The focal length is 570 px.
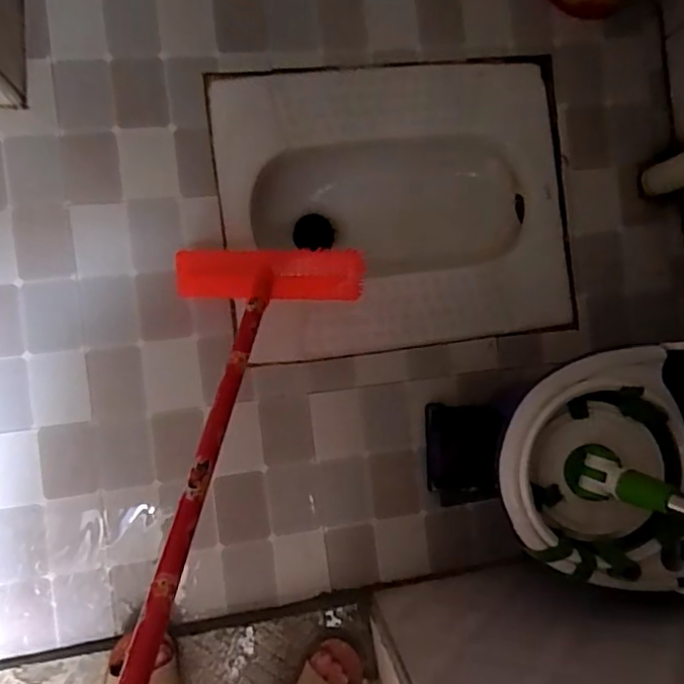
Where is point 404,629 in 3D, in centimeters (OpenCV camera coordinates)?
(7.5, 34.8, 68.4)

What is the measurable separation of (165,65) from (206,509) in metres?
0.620

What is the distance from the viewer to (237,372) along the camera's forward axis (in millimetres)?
610

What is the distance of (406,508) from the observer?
0.837 meters

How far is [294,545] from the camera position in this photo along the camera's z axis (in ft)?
2.691

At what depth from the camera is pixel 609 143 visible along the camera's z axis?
880 mm

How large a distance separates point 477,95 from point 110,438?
2.395 feet

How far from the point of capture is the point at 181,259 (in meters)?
0.733

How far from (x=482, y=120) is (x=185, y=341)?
0.557 m

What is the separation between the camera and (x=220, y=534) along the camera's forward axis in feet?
2.619

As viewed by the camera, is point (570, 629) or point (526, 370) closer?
point (570, 629)

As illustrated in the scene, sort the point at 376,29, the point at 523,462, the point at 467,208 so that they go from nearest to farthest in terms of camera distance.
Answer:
the point at 523,462, the point at 376,29, the point at 467,208

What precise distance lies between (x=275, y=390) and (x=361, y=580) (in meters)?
0.305

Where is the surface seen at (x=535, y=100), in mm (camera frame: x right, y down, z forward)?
(297, -370, 868)

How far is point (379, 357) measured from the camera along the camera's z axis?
0.832 m

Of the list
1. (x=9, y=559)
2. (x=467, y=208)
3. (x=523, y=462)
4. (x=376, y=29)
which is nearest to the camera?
(x=523, y=462)

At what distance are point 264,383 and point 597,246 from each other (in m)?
0.556

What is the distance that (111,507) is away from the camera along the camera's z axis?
77.6 centimetres

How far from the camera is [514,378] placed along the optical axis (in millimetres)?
866

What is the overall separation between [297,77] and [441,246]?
35.0 centimetres

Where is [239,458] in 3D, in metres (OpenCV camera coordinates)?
(-0.146, 0.166, 0.801)

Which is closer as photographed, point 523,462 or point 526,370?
point 523,462

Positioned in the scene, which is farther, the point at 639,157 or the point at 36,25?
the point at 639,157
